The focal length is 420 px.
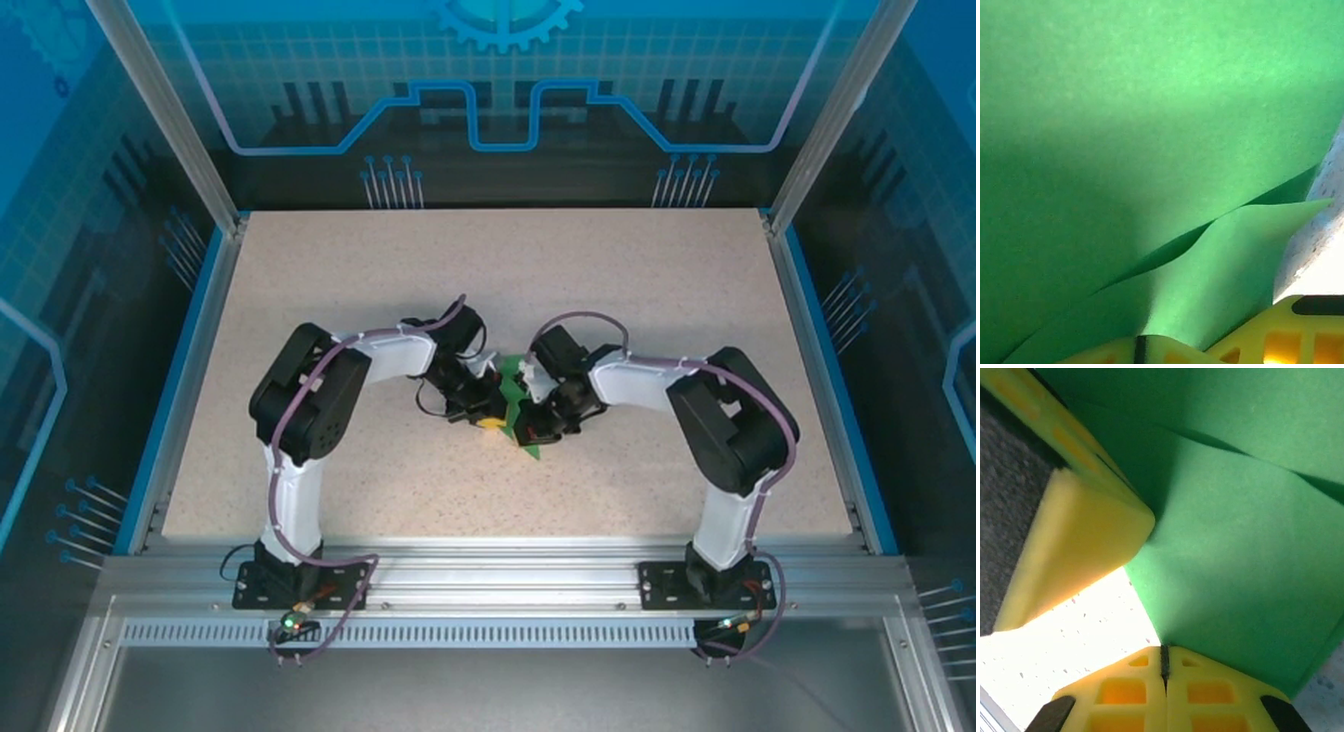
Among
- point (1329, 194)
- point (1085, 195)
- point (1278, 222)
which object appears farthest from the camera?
point (1329, 194)

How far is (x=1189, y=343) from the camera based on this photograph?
0.110 m

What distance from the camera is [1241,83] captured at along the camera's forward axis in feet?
0.237

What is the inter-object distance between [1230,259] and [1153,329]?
2.5 cm

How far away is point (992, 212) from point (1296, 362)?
91 millimetres

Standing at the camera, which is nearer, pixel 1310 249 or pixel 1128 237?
pixel 1128 237

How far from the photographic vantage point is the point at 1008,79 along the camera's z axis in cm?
4.5

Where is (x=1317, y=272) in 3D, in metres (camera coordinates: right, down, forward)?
(0.061, 0.036, 0.169)

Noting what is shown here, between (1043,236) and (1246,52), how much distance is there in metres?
0.043

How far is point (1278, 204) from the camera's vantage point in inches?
3.96

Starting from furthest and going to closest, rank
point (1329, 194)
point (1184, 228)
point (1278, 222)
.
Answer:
1. point (1329, 194)
2. point (1278, 222)
3. point (1184, 228)

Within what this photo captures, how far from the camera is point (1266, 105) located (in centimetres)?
8.1

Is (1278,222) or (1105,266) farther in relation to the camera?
(1278,222)

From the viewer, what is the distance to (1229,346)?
0.387 ft

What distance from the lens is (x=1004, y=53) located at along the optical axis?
0.043 meters

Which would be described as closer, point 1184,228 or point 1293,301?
point 1184,228

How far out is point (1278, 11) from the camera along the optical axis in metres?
0.069

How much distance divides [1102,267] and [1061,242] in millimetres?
12

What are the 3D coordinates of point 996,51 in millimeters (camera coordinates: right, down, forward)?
(-17, -13, 43)

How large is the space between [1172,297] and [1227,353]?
0.038m

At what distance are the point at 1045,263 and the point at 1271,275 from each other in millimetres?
79

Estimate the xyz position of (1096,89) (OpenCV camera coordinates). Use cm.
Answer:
(-0.8, -1.2, 5.3)

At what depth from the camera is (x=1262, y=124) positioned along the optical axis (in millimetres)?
83
